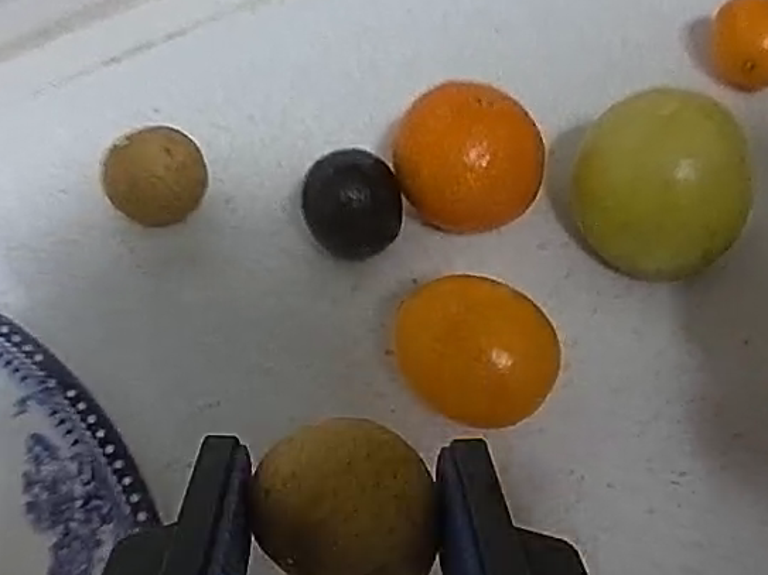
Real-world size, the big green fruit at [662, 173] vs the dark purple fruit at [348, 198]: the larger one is the big green fruit.
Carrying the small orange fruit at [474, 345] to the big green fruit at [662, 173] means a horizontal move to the right in the frame.
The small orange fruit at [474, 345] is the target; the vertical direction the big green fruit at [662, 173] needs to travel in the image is down.
